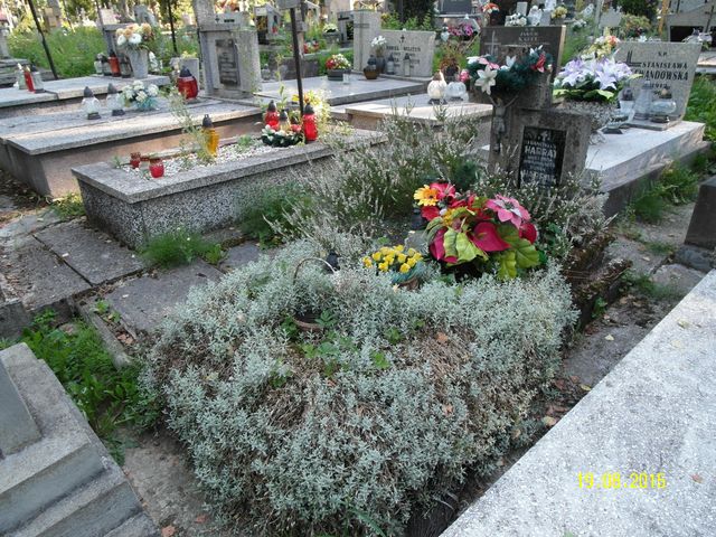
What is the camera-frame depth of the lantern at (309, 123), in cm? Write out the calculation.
Edges: (307, 102), (311, 142)
Real size parallel to the image plane ≈ 32.6 cm
Size in pixels = √((311 - 307)² + (142 - 102)²) = 40 px
Focal length ≈ 500 px
Depth = focal length × real size / size in pixels = 500 × 32.6 / 40 = 407.5 cm
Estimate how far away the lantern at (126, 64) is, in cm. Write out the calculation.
Edges: (121, 54), (124, 77)
Real size parallel to the image plane ≈ 28.6 cm
Size in pixels = √((124 - 121)² + (77 - 54)²) = 23 px
Depth = focal length × real size / size in pixels = 500 × 28.6 / 23 = 621.7 cm
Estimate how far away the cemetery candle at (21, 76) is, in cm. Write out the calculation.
Edges: (17, 62), (22, 89)
Real size parallel to the image plane ≈ 27.5 cm
Size in pixels = √((22 - 17)² + (89 - 62)²) = 27 px
Depth = focal length × real size / size in pixels = 500 × 27.5 / 27 = 509.3 cm
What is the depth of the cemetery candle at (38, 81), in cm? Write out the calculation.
Edges: (34, 67), (38, 93)
Real size parallel to the image plane ≈ 31.8 cm
Size in pixels = √((38 - 34)² + (93 - 67)²) = 26 px
Depth = focal length × real size / size in pixels = 500 × 31.8 / 26 = 611.5 cm
